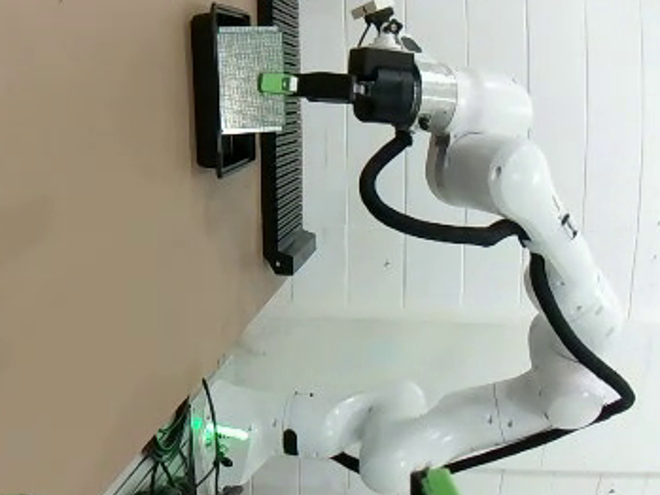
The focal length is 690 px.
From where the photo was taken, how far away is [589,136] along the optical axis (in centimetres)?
205.0

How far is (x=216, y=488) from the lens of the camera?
3.833 ft

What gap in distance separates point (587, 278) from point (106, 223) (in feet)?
1.984

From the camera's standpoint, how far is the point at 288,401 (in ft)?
3.841

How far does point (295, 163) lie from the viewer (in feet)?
3.683

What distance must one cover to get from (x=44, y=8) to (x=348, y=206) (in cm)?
182.6

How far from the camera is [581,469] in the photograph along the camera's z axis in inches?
86.91

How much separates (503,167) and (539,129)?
1.440 metres

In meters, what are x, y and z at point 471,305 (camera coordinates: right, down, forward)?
(0.465, 0.184, 2.198)

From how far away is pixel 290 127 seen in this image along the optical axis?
1.065m

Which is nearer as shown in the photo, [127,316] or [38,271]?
[38,271]

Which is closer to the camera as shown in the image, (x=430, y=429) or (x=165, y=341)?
(x=165, y=341)

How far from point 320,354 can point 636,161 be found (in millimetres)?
1221

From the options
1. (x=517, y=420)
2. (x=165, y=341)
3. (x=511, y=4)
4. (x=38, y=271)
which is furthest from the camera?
(x=511, y=4)

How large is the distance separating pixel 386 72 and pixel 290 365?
5.461ft

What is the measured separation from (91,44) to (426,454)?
0.807 metres

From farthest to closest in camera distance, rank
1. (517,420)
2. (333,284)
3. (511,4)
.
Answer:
(333,284)
(511,4)
(517,420)

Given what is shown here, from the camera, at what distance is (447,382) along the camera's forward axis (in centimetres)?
222.9

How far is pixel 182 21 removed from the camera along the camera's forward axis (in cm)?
66.7

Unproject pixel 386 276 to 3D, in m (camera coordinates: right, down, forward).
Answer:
(0.188, 0.095, 2.244)

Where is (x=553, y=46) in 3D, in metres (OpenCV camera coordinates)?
(0.713, -0.634, 2.028)

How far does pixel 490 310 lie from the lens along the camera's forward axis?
2190 mm

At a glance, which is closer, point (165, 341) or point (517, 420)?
point (165, 341)
